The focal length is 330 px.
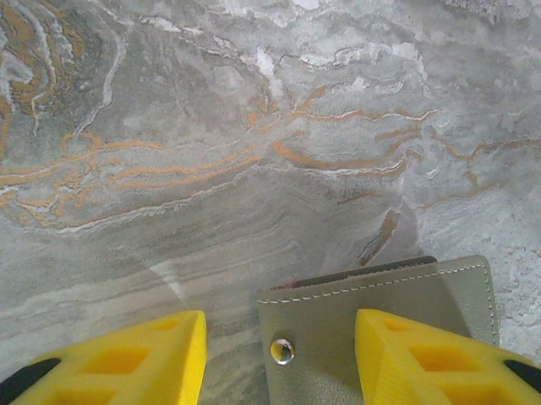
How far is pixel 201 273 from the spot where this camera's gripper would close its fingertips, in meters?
0.027

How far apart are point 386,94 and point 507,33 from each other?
0.080m

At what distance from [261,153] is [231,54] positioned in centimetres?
3.3

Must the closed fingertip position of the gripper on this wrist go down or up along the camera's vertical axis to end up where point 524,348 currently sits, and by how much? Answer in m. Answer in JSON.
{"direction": "down", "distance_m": 0.027}

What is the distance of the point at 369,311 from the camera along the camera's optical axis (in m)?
0.085

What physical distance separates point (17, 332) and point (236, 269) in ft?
0.183

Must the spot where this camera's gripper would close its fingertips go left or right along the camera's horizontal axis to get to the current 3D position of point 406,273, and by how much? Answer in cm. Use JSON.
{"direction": "right", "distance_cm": 3.9}

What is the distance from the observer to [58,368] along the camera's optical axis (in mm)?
60

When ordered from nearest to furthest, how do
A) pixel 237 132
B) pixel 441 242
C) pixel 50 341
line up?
pixel 50 341 < pixel 237 132 < pixel 441 242

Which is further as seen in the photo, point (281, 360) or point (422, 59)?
point (422, 59)

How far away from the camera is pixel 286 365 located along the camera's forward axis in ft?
0.296

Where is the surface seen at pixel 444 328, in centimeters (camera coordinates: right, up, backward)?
(5.3, -4.0, -10.3)

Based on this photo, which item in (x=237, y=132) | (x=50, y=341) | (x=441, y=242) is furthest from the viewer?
(x=441, y=242)

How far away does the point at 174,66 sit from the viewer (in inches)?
3.85

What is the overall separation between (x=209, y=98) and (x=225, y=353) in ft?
0.250

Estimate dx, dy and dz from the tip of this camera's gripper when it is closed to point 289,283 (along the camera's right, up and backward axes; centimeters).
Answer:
(0.3, 1.0, -1.2)

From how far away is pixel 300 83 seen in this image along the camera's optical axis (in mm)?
112

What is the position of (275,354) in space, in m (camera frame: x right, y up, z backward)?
(0.000, -0.041, -0.090)

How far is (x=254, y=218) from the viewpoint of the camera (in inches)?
4.05

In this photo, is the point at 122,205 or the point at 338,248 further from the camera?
the point at 338,248

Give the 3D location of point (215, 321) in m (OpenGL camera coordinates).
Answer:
(-0.017, -0.034, -0.096)

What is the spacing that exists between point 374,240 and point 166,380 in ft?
0.263

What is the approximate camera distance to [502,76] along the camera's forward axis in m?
0.148

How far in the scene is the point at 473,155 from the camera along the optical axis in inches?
5.41

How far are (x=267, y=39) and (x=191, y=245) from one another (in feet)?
0.234

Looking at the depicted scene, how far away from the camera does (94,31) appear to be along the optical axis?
0.298ft

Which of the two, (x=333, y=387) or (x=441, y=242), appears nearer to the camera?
(x=333, y=387)
